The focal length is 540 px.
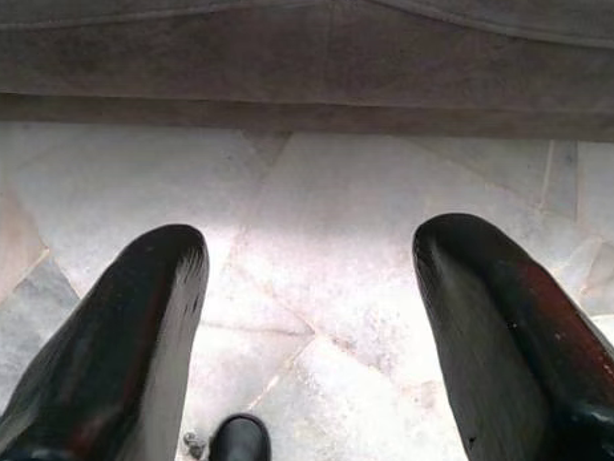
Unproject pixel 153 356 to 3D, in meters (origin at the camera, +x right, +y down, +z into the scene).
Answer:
(-0.018, 0.015, 0.064)

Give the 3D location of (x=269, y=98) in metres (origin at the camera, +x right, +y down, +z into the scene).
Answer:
(-0.035, -0.120, 0.479)

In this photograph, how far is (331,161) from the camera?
703mm

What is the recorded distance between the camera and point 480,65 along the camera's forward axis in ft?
1.342

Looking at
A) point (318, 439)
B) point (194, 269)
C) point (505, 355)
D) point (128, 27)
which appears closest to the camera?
point (505, 355)

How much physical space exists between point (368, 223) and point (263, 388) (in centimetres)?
24.0

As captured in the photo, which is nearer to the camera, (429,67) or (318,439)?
(429,67)

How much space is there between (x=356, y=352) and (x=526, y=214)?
0.281 metres

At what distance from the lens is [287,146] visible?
0.705 m

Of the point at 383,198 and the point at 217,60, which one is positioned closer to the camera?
the point at 217,60

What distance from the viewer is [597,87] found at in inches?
17.27

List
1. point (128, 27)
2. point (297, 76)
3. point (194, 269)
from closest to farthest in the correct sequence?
point (194, 269), point (128, 27), point (297, 76)

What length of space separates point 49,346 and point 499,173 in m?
0.711

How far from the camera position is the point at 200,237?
0.312ft

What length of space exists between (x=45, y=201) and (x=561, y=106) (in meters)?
0.602

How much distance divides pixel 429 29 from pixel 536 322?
34.0 centimetres

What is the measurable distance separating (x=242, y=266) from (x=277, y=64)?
323 mm

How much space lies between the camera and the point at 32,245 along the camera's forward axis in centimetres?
66.5

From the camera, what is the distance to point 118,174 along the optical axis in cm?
68.8

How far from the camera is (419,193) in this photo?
0.701 meters

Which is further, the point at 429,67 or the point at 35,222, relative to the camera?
the point at 35,222

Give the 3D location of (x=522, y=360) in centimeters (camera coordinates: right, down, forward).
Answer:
(2.5, 1.5, 6.6)

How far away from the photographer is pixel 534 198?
2.331 feet
